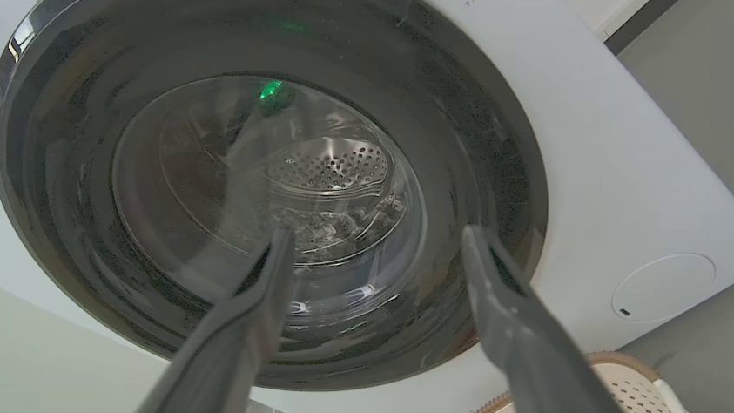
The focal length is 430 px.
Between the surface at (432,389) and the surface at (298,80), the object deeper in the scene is the surface at (432,389).
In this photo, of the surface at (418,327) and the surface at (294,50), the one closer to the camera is the surface at (294,50).
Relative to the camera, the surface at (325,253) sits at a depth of 50 cm.
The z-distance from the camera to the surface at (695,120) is 65 cm.
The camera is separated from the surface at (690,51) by 72 cm.
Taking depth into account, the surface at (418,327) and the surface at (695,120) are 55 cm apart.
